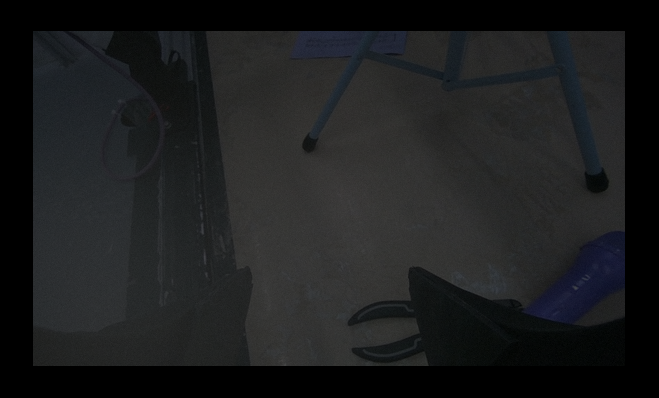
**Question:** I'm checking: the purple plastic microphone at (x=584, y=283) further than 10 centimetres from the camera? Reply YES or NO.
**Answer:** YES

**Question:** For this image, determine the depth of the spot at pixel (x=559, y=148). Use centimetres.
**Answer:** 38.1 centimetres

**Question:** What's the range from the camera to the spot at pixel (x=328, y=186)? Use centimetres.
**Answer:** 42.3 centimetres

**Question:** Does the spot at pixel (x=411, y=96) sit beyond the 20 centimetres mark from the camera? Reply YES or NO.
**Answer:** YES

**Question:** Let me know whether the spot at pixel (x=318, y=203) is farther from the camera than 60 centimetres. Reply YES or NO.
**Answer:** NO

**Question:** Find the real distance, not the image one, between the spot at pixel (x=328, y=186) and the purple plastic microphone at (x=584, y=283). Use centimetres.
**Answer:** 29.7 centimetres

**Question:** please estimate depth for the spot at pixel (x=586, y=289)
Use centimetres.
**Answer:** 27.2 centimetres

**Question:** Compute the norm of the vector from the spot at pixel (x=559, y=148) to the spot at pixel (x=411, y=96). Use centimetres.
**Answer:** 21.2 centimetres

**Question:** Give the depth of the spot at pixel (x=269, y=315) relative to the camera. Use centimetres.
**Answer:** 35.6 centimetres

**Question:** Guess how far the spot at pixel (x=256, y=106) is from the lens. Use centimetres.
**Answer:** 52.9 centimetres

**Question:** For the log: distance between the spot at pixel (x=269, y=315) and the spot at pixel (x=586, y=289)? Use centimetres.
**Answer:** 32.2 centimetres

